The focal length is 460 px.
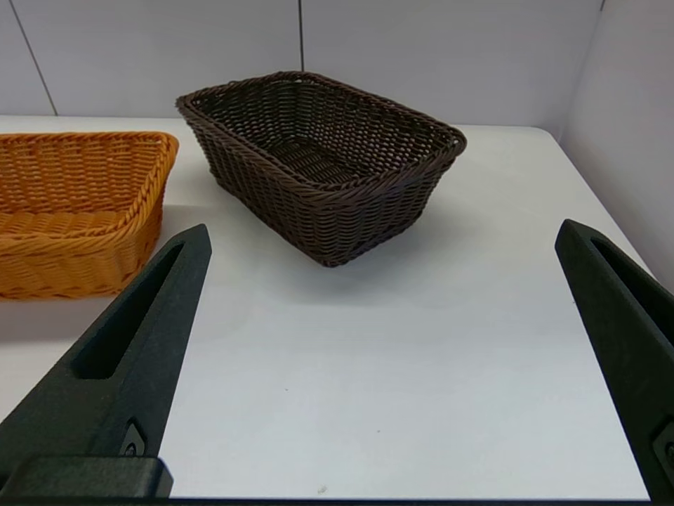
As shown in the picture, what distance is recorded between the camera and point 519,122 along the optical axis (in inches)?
26.27

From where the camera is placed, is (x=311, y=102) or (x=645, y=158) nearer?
(x=645, y=158)

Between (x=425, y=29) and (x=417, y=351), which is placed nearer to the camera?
(x=417, y=351)

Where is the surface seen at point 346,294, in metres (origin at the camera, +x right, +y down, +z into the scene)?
(0.008, 0.037, 0.397)

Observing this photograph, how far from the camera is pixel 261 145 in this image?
59.2 centimetres

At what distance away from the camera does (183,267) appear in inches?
3.97

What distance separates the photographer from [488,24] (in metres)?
0.585

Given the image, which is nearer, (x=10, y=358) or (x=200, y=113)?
(x=10, y=358)

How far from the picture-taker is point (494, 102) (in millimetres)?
653

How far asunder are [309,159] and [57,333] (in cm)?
34.1

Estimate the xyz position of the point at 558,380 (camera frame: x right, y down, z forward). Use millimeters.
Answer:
(161, 92, 326)

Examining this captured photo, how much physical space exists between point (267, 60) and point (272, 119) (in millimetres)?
112

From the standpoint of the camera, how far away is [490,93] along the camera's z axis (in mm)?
645

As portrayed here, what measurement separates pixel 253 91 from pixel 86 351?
1.697ft

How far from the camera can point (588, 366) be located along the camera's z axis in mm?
333

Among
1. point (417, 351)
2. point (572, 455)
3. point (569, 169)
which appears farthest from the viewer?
point (569, 169)

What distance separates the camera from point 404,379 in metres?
0.328

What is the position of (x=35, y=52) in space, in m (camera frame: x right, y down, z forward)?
(-0.429, -0.285, 0.644)

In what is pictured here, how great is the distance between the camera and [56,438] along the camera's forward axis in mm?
64

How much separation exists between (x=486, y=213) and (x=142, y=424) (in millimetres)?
459

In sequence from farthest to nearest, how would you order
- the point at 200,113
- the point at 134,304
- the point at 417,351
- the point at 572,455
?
the point at 200,113 → the point at 417,351 → the point at 572,455 → the point at 134,304

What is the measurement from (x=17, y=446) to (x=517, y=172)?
57.6cm

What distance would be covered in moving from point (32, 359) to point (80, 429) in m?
0.351
